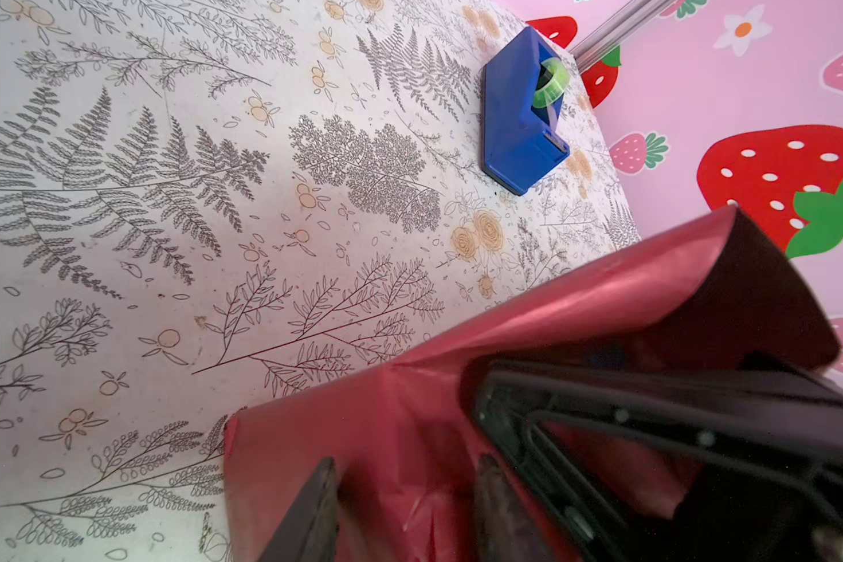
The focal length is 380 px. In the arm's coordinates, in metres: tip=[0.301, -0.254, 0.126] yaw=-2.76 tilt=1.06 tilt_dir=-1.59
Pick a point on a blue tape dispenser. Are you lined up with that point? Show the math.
Blue tape dispenser: at (528, 77)
Going straight down, the gripper lands at: (403, 479)
Offset right in the picture ≈ 0.191 m
Offset up in the picture ≈ 0.320 m
Picture right, in the arm's axes = (cos(yaw), sin(yaw)) = (cos(-2.76), sin(-2.76)) = (-0.928, -0.372)
Picture up, in the arm's axes = (-sin(yaw), cos(yaw)) = (0.372, -0.928)
Move = offset right × picture right + offset up × picture up = 0.191 × (-0.928, -0.372) + 0.320 × (0.372, -0.928) = (-0.058, -0.368) m
Goal = tip + move = (0.301, -0.254) + (-0.058, -0.368) = (0.243, -0.622) m
Distance to move = √((-0.058)² + (-0.368)²) = 0.373 m
Lined up (within 0.02 m)? 0.373 ≥ 0.02, so no
